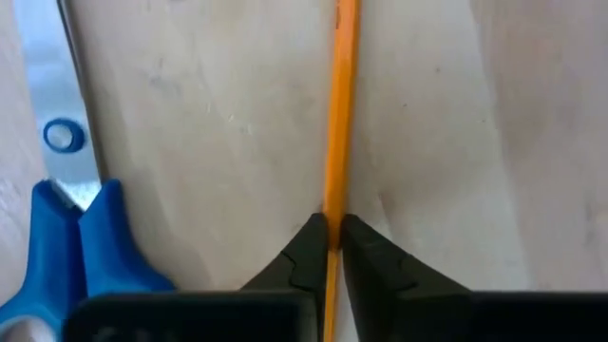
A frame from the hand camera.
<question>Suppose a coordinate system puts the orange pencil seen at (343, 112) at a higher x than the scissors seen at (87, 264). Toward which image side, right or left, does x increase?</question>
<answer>right</answer>
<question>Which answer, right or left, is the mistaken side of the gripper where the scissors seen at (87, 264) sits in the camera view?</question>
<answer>right</answer>
